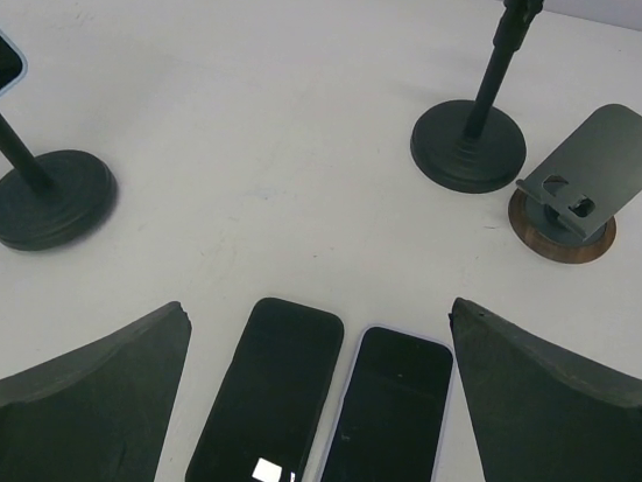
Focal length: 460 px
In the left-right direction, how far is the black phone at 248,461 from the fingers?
left: 5 centimeters
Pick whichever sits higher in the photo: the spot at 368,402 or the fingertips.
the fingertips
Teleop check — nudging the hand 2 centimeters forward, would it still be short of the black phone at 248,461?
nope
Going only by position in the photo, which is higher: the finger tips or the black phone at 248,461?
the finger tips
